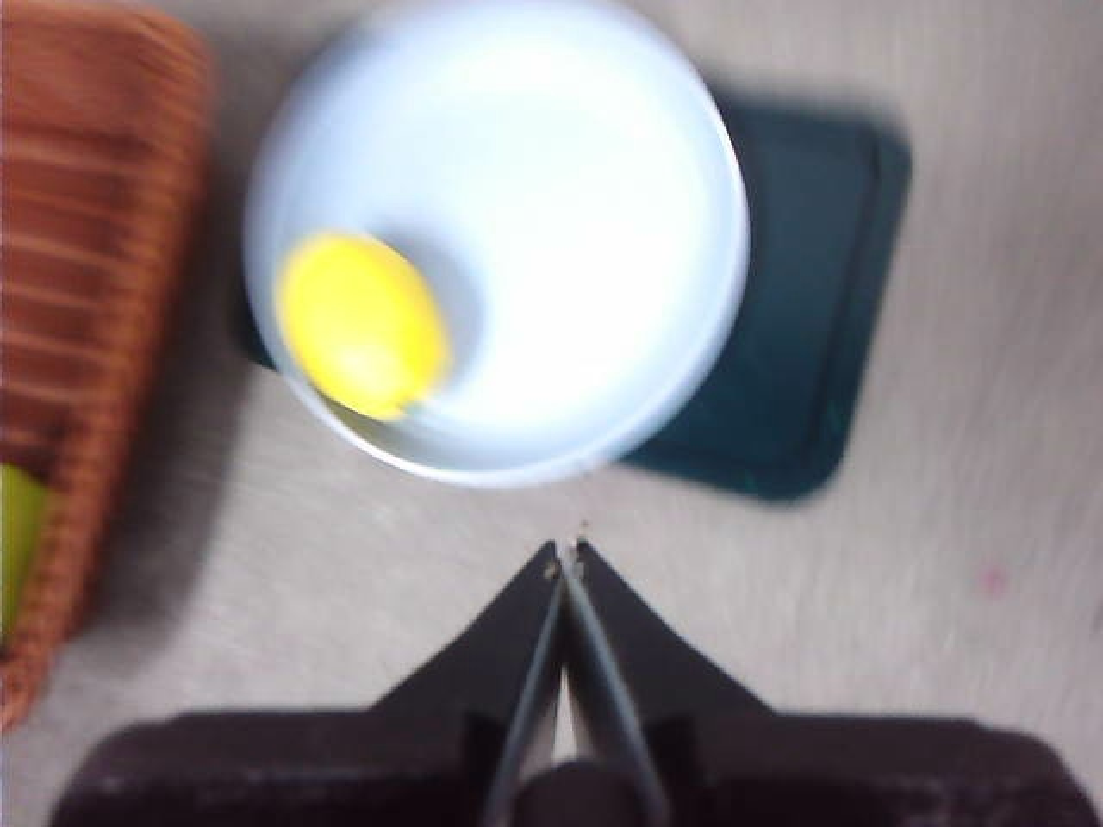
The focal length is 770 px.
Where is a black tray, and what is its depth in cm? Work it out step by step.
Position in the image: (809, 345)
Edges: (728, 490), (817, 107)
Size in pixels = sqrt((817 - 728)^2 + (490 - 107)^2) = 393 px
Actual size ≈ 16.0 cm
Depth = focal length * actual size / size in pixels = 770 * 16.0 / 393 = 31.3 cm
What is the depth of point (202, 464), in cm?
34.4
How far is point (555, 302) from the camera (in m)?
0.319
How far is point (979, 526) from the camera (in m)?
0.290
